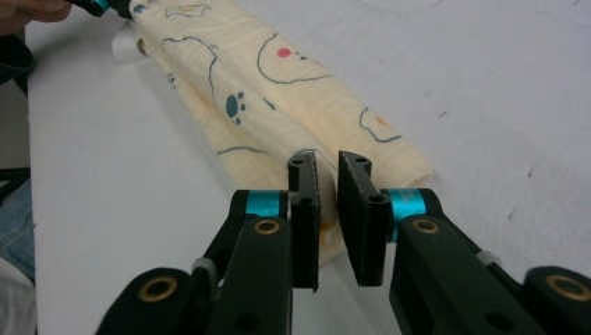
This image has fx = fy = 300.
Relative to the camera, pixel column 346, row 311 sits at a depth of 11.1 cm.
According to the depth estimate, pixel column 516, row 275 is 9.9 cm from the camera.
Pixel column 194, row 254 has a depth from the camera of 14.5 cm.
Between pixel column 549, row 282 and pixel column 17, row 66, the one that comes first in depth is pixel column 549, row 282.
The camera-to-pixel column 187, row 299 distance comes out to 5.1 cm.
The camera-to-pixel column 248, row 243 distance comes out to 6.1 cm.
